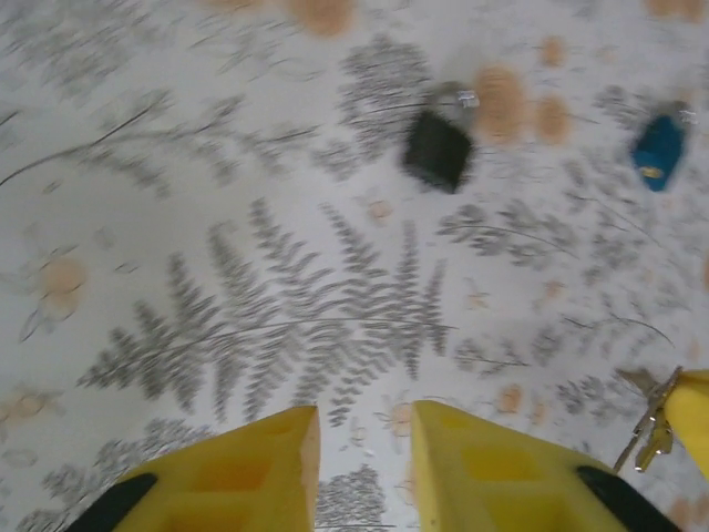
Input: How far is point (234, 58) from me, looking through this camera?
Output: 165 mm
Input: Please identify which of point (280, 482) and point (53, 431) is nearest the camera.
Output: point (280, 482)
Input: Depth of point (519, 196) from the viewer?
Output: 239 mm
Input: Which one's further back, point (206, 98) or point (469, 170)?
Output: point (469, 170)
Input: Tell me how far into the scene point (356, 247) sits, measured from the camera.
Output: 194 mm
